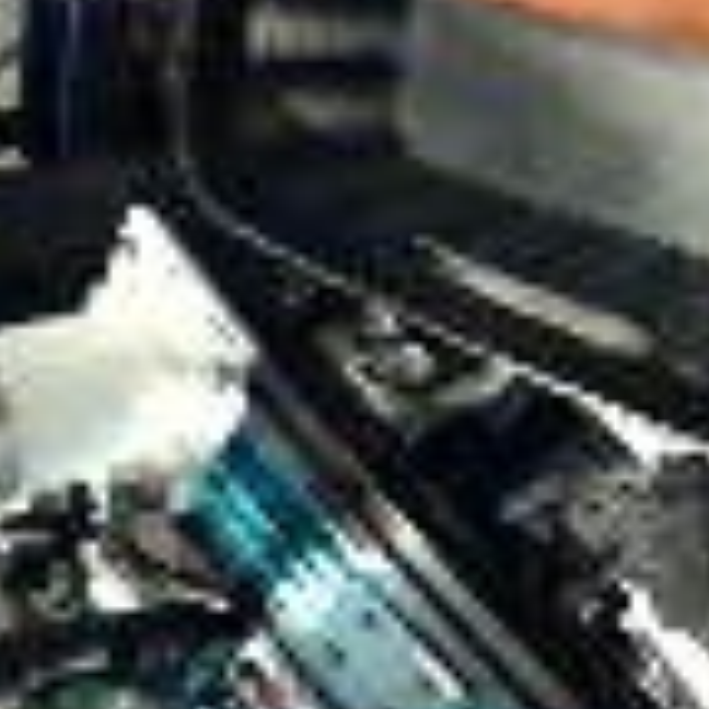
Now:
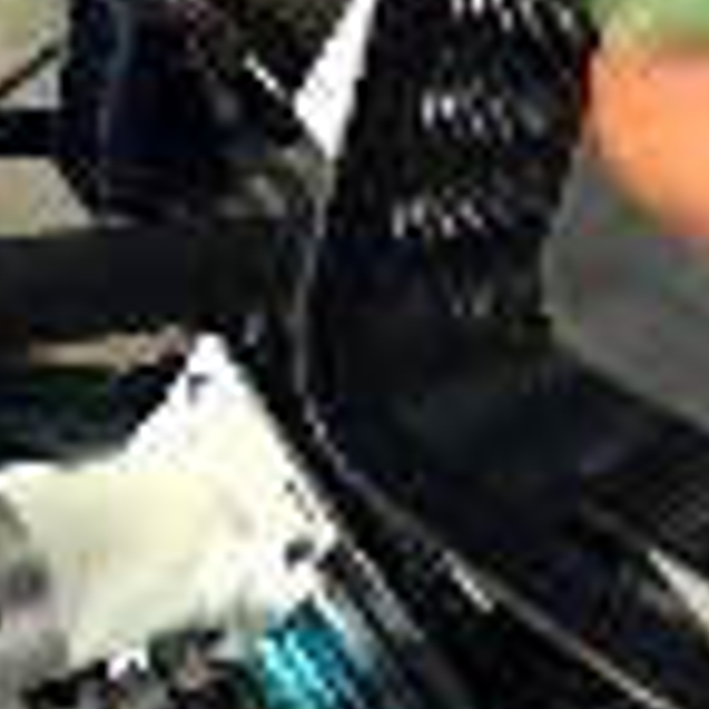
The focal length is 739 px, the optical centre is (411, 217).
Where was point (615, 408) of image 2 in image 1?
[460, 193]
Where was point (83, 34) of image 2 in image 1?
[38, 26]
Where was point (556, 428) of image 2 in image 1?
[403, 200]
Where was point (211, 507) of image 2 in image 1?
[151, 355]
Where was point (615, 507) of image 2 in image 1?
[442, 238]
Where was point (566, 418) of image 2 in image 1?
[414, 197]
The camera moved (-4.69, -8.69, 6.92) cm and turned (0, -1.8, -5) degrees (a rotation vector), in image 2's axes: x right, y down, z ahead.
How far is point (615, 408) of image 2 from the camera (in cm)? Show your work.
Match in image 1: (460, 193)
Lens distortion: too large to triangulate
Depth ~ 29.0 cm
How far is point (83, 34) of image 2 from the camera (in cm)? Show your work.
Match in image 1: (38, 26)
Lens distortion: too large to triangulate
Depth ~ 127.0 cm
